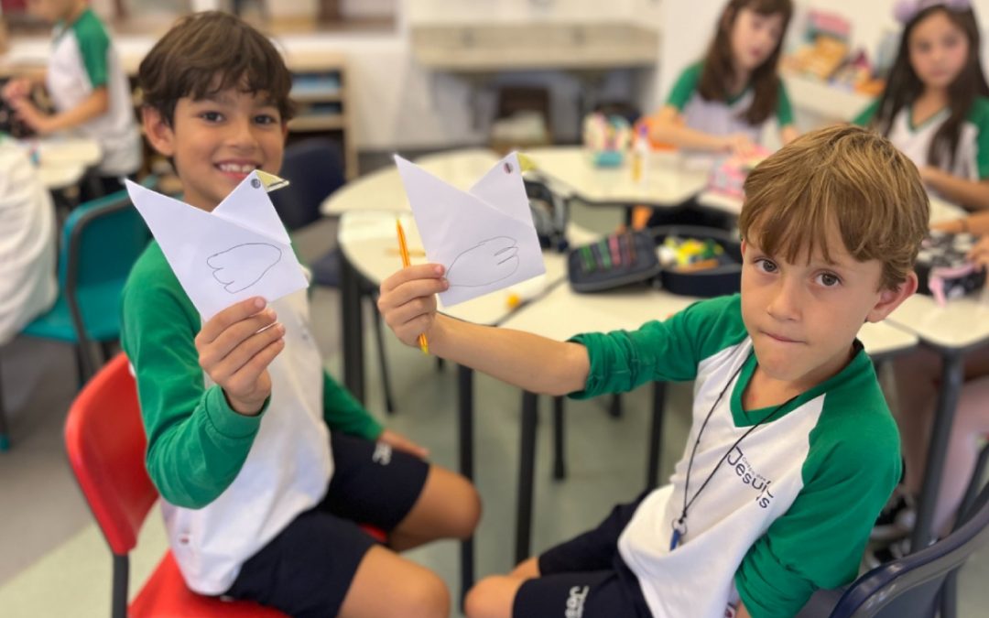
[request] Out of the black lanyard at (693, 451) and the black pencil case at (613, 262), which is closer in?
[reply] That's the black lanyard.
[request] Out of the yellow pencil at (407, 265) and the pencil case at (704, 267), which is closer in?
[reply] That's the yellow pencil.
